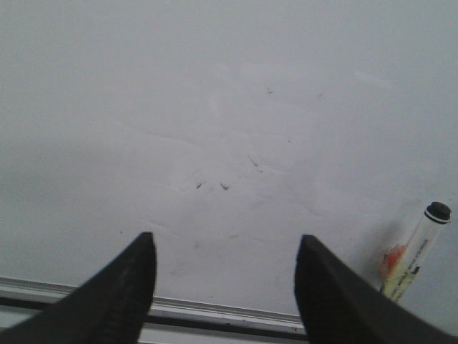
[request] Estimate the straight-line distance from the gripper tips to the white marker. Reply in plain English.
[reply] Straight-line range from the fingertips to the white marker: 8.0 inches.
